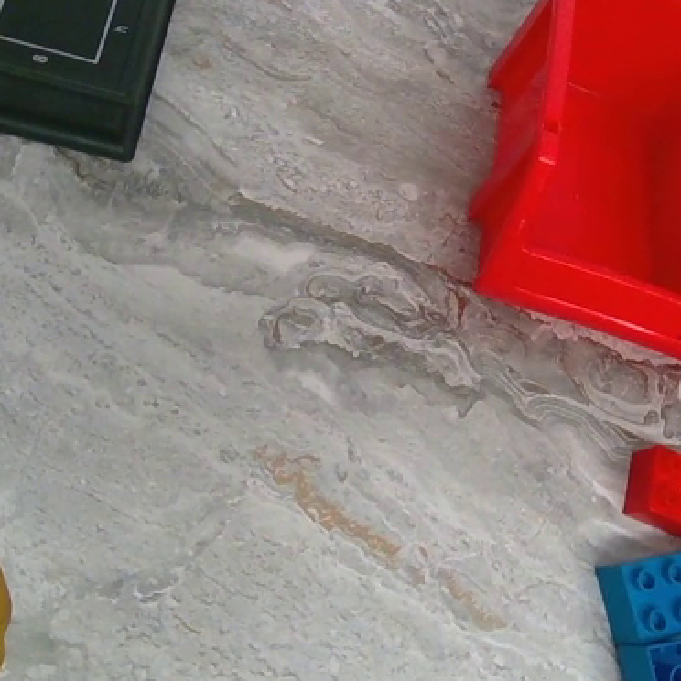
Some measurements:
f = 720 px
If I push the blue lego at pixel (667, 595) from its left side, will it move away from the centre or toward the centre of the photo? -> away from the centre
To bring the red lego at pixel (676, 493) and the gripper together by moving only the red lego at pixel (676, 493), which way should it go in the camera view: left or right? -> left
